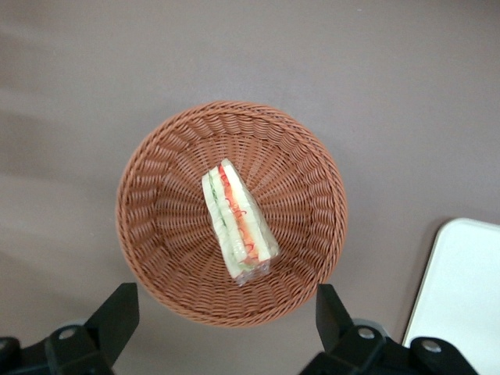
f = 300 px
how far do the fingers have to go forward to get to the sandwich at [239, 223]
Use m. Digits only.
0.174

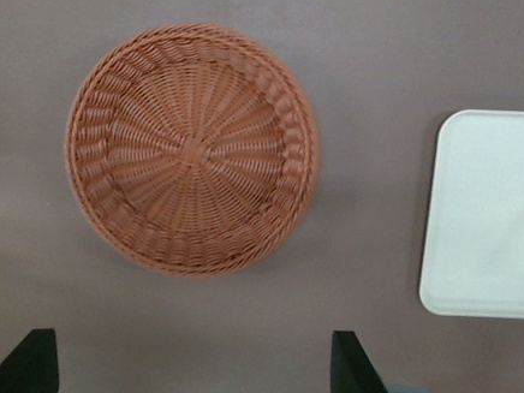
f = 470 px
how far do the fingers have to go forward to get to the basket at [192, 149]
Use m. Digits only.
0.422

